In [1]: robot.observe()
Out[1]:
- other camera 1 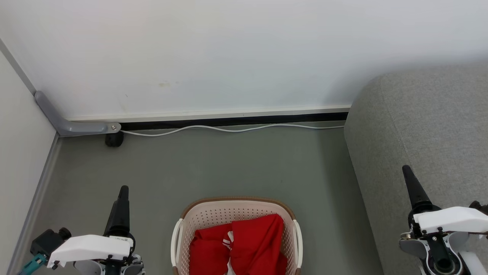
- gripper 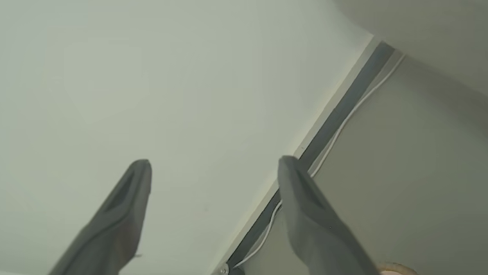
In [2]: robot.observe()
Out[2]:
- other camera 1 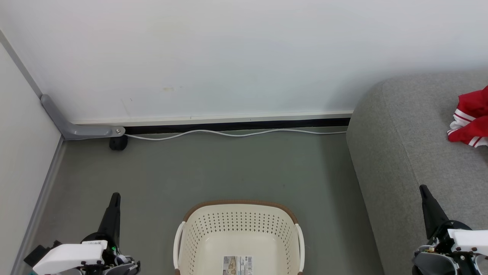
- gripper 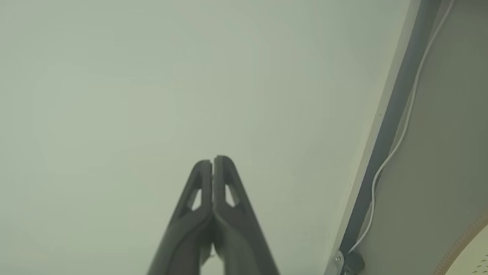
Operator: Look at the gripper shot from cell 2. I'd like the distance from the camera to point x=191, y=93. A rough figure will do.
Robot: about 67 centimetres
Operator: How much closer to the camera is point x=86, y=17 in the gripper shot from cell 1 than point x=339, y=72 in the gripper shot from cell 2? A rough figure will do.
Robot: 19 centimetres
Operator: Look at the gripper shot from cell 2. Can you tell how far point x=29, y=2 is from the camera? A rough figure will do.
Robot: about 51 centimetres
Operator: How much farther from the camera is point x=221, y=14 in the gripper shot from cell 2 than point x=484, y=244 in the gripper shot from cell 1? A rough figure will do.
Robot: 13 centimetres
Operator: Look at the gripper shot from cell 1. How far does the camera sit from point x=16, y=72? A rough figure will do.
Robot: about 54 centimetres
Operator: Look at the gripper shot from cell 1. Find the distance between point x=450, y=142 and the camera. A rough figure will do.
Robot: about 56 centimetres
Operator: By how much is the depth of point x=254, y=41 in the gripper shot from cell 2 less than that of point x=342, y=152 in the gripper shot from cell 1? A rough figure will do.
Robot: 12 centimetres
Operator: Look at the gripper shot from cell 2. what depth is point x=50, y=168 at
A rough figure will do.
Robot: about 69 centimetres
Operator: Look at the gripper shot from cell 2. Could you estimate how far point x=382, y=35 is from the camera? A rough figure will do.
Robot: about 70 centimetres
